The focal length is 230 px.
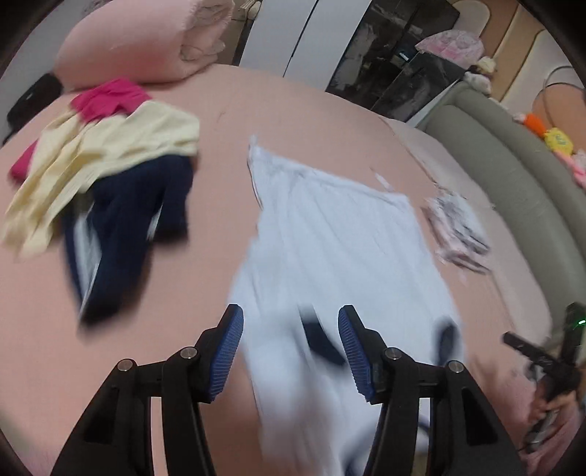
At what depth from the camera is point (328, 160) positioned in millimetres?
464

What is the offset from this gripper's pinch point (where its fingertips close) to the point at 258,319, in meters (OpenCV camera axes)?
(-0.032, 0.034, 0.089)

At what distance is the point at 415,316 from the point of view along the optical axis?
296 millimetres

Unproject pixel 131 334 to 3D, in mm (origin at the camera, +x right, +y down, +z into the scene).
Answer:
(-148, 78, 163)

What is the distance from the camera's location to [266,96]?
61.3 centimetres

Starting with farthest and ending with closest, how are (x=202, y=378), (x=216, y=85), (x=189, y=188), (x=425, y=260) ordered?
(x=216, y=85) > (x=425, y=260) > (x=189, y=188) > (x=202, y=378)

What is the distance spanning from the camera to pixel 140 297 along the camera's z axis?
18.7cm

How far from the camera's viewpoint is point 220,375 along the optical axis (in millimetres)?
72

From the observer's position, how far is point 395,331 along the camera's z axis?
10.54 inches

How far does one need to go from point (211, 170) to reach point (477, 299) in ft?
2.057

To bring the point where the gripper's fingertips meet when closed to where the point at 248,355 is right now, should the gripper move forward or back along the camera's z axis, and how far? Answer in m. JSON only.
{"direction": "forward", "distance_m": 0.065}

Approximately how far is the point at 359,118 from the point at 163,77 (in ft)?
2.522

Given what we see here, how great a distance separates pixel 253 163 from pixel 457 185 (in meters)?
0.793

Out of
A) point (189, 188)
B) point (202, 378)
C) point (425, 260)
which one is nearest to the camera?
point (202, 378)

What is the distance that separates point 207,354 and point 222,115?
1.747ft

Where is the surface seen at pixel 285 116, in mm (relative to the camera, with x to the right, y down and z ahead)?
(-14, -371, 546)

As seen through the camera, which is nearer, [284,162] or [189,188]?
[189,188]

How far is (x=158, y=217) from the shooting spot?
0.743ft

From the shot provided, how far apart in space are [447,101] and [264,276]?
152.0 centimetres

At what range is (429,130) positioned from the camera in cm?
105.8

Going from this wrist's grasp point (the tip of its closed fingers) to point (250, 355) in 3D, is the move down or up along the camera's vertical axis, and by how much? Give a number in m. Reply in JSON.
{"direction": "down", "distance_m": 0.064}

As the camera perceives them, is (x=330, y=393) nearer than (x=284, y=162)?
Yes

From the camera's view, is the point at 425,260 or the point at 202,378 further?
the point at 425,260

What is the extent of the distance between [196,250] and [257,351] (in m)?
0.128

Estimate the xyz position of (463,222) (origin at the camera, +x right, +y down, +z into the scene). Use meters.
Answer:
(0.411, -0.068, 0.417)

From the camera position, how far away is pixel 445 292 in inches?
14.12

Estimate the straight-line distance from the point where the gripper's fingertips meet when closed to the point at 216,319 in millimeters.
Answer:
108
